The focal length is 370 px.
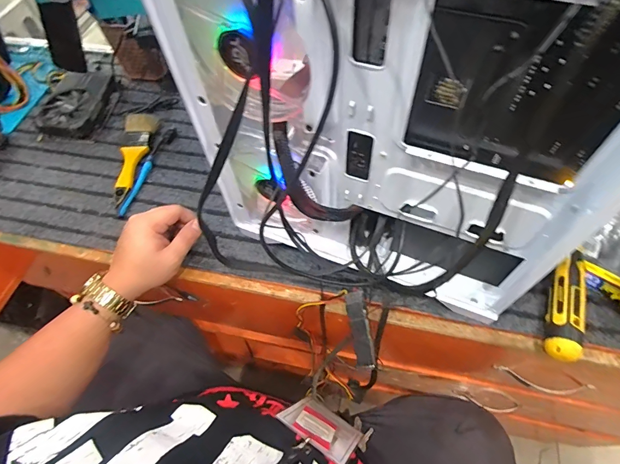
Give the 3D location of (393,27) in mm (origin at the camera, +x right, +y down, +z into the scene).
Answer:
(53, -130, 234)

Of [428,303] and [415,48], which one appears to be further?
[428,303]

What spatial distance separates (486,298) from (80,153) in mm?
694

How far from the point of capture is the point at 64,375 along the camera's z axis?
1.436 feet

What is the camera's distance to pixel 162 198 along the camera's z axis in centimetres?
57.9

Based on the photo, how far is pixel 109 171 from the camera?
618 millimetres

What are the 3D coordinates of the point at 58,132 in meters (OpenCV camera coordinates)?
(-0.446, -0.176, 0.652)

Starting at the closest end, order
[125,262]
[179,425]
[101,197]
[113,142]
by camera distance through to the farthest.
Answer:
[179,425]
[125,262]
[101,197]
[113,142]

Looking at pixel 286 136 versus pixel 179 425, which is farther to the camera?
pixel 179 425

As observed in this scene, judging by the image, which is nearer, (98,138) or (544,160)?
(544,160)

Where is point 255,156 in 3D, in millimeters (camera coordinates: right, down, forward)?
(-60, -83, 402)

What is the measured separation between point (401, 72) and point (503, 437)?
60.4 cm

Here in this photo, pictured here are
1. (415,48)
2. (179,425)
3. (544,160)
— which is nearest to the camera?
(415,48)

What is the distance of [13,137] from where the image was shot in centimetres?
67.3

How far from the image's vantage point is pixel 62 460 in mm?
274

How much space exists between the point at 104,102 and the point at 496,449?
888mm

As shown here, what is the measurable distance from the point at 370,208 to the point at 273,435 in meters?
0.277

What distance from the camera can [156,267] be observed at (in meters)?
0.466

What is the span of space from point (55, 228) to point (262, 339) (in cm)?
44.1

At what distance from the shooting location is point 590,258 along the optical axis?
0.494 metres

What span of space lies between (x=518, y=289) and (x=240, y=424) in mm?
332

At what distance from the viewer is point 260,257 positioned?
518 mm

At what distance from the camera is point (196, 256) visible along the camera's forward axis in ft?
1.719
